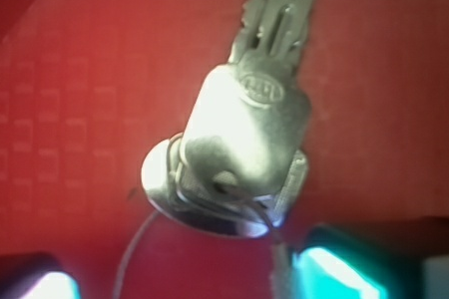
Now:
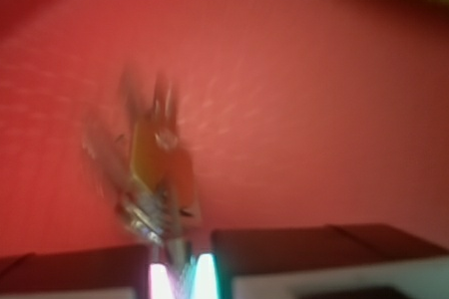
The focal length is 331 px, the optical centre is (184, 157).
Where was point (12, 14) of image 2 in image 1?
out of view
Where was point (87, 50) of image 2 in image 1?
[55, 80]
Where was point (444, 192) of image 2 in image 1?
out of view
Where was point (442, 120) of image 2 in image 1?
out of view
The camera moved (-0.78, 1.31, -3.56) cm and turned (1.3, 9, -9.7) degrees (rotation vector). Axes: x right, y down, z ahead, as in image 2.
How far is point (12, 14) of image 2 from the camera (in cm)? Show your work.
In image 1: out of view, so can't triangulate
Estimated depth ≈ 11.0 cm
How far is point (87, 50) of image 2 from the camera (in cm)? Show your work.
In image 1: (55, 80)
Lens distortion: small
Without the rotation = (55, 80) rotated by (-1.3, -9, 9.7) degrees = (8, 56)
Parallax in x = 8 − 87 = -79 px
Pixels from centre = 8 − 184 = -176 px
Depth = (focal length × move right − pixels from centre × move ahead) / parallax = (331 × (-0.78) − (-176) × (-3.56)) / (-79) = (-258.18 − 626.56) / (-79) = -884.74 / (-79) = 11.2 cm
